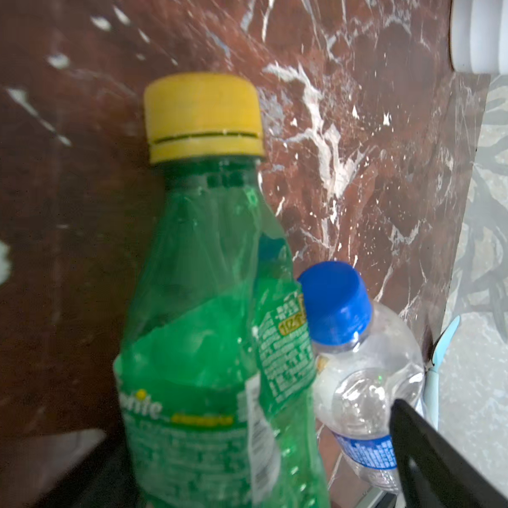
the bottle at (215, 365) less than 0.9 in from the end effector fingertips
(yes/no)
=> No
